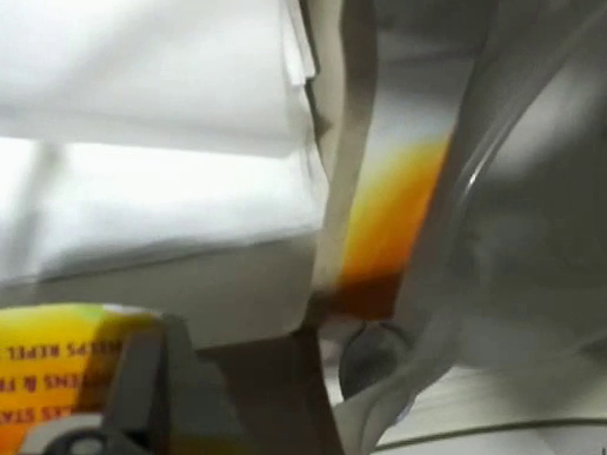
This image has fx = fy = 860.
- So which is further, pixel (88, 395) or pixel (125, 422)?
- Pixel (88, 395).
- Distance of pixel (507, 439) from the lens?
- Approximately 47.0 cm.
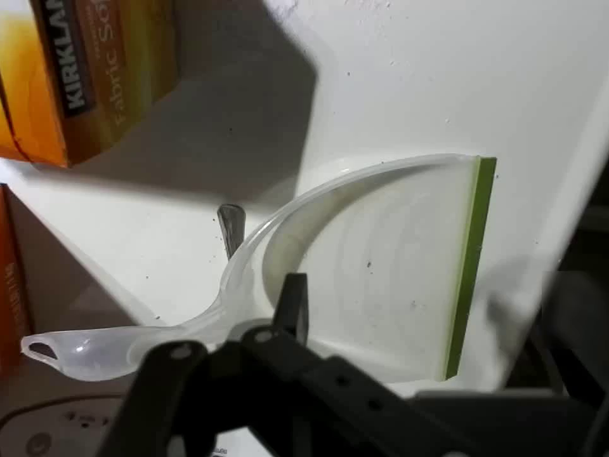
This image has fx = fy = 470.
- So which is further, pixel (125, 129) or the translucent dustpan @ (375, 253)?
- The translucent dustpan @ (375, 253).
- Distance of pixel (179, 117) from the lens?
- Approximately 33.1 cm.
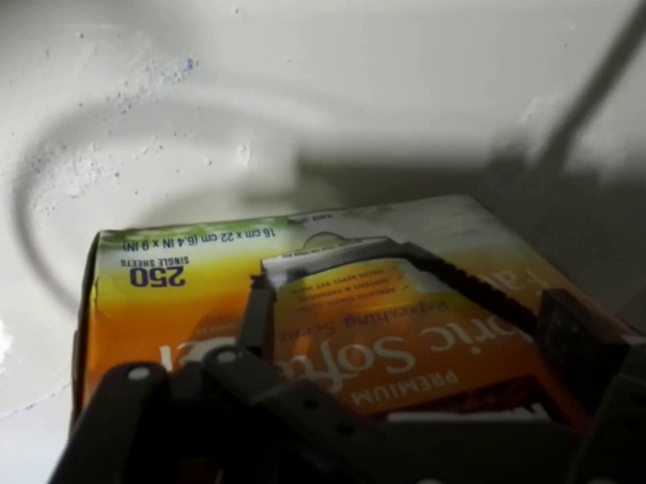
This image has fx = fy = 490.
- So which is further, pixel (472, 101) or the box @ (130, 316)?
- Pixel (472, 101).
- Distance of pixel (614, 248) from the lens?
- Approximately 33.8 cm.
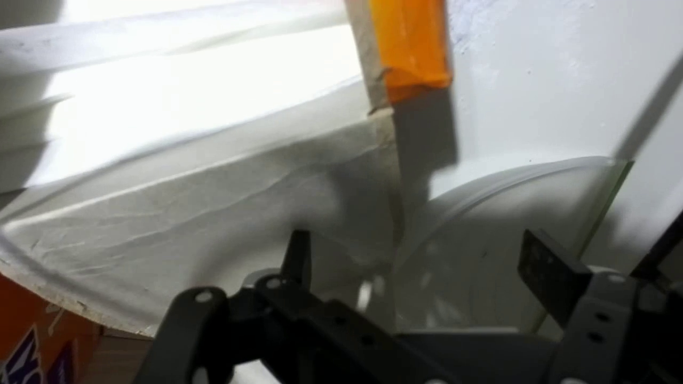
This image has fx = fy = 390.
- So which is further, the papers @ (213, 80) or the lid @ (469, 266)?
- The lid.
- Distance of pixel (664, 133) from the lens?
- Approximately 27.4 cm.
